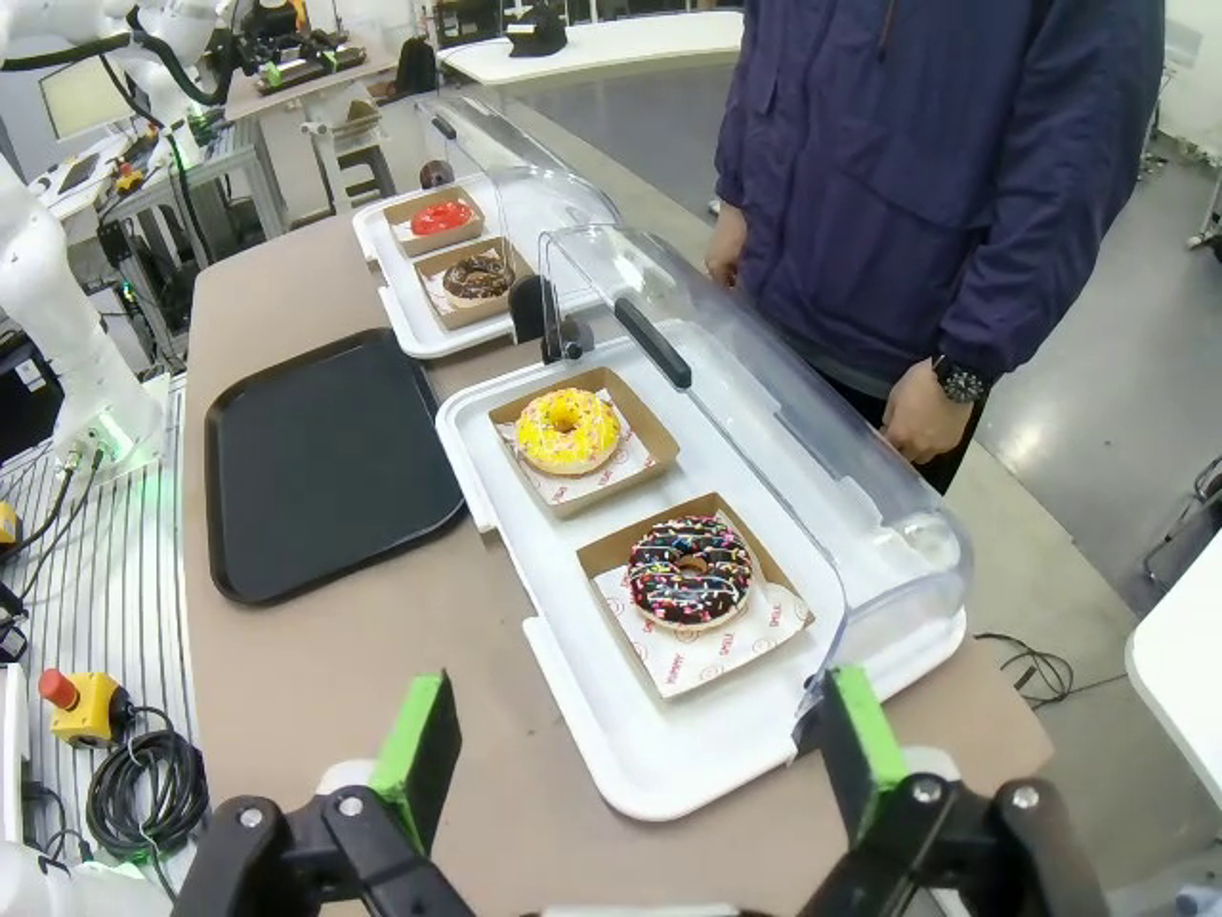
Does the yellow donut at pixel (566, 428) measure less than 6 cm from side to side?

No

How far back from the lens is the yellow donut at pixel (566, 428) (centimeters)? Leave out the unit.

64.2

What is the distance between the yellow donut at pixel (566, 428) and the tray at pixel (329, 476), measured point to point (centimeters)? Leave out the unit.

25.8

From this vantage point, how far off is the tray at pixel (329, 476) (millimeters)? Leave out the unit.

689

